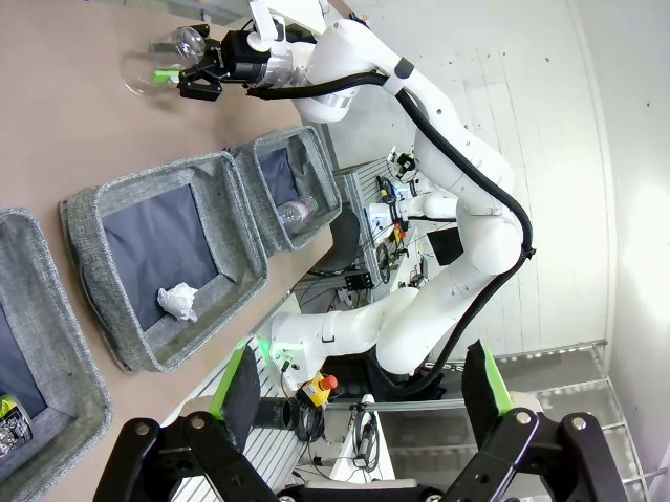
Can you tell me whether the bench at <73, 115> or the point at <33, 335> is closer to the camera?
the point at <33, 335>
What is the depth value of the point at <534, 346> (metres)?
3.567 metres
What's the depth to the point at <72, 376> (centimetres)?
31.4 centimetres
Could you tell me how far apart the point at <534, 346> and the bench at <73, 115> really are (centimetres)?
418.3 centimetres
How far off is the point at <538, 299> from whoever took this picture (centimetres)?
339.5 centimetres
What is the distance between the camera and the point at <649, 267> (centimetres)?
222.7 centimetres
